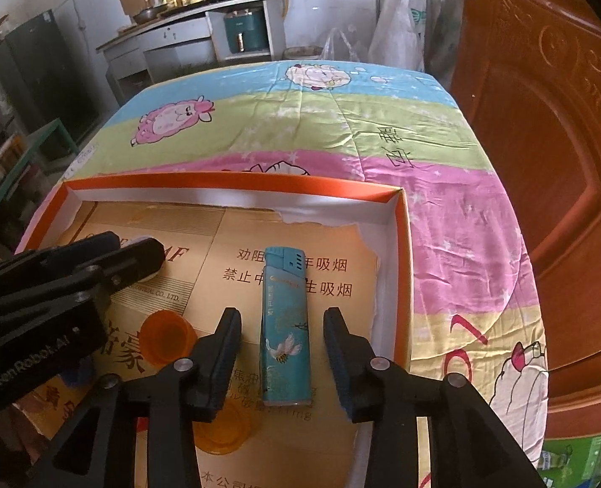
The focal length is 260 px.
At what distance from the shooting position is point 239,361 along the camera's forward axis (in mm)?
117

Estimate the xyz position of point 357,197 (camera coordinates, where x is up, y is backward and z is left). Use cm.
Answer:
(2.6, -14.4, -3.3)

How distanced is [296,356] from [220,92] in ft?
1.086

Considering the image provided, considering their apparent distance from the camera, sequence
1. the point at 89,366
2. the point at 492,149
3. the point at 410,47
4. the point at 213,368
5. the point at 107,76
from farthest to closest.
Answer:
the point at 107,76 → the point at 410,47 → the point at 492,149 → the point at 89,366 → the point at 213,368

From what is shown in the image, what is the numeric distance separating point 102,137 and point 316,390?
1.384ft

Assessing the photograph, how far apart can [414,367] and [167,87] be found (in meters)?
0.503

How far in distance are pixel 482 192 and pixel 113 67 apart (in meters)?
2.076

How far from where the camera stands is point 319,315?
12.8cm

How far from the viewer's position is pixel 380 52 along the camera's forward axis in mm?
930

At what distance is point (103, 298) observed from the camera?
0.081 metres

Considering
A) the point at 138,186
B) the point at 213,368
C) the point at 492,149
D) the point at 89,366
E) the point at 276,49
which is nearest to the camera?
the point at 213,368

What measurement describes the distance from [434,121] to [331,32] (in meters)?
0.921

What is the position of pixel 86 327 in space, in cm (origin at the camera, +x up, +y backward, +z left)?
(-2.6, -5.8, 6.7)

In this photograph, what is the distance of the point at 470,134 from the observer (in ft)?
0.739

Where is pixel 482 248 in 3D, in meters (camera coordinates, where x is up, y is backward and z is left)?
(-0.002, -0.150, -0.128)

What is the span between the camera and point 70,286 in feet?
0.223

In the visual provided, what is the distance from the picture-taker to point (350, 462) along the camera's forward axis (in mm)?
88

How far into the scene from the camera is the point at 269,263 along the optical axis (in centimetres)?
13.5

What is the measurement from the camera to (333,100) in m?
0.257

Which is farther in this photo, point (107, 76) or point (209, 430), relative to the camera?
point (107, 76)

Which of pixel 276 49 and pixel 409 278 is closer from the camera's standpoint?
pixel 409 278

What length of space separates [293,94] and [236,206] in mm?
181

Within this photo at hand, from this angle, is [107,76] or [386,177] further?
[107,76]
